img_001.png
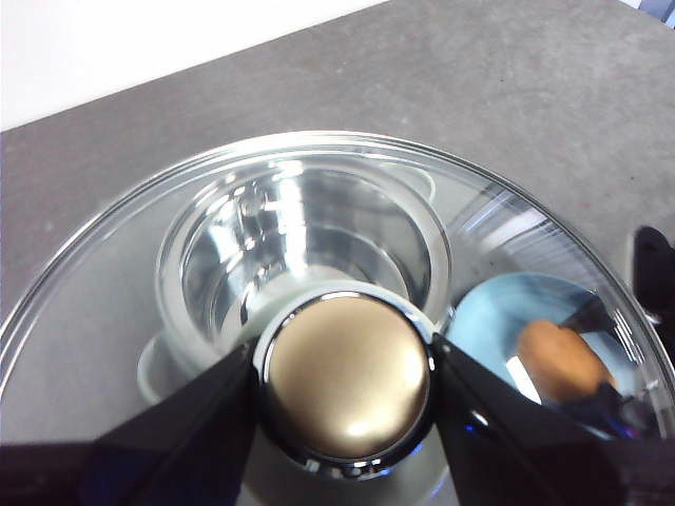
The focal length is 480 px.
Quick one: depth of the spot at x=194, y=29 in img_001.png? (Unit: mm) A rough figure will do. ~728 millimetres
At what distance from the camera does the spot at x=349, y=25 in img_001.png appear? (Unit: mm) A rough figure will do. ~839 millimetres
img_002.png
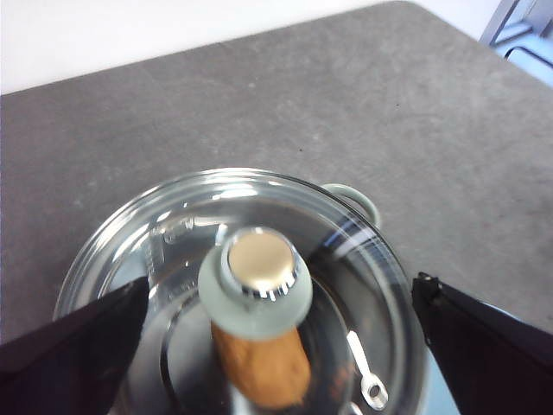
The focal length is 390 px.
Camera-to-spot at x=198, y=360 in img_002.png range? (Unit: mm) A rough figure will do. ~344 millimetres
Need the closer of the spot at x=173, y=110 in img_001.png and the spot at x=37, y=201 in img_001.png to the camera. the spot at x=37, y=201 in img_001.png
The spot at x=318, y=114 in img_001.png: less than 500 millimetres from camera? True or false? false
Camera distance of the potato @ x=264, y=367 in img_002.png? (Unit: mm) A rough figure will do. ~277 millimetres
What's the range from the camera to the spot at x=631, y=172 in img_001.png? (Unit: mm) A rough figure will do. ~636 millimetres
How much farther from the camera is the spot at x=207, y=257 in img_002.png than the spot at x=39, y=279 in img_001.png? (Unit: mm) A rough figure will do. 90 millimetres
